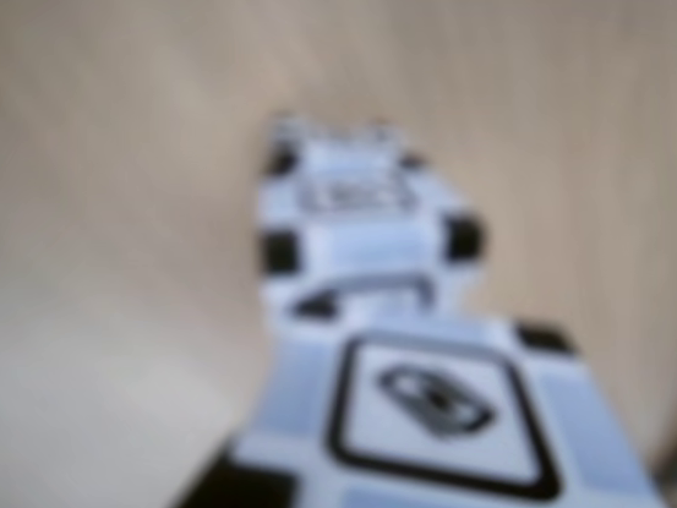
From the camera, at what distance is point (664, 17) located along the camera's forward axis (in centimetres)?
13.6

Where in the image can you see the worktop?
(92, 159)

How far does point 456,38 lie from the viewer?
141mm

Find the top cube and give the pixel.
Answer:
[433,403]

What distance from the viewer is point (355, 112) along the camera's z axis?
0.498 feet

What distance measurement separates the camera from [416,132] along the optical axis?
0.508 feet
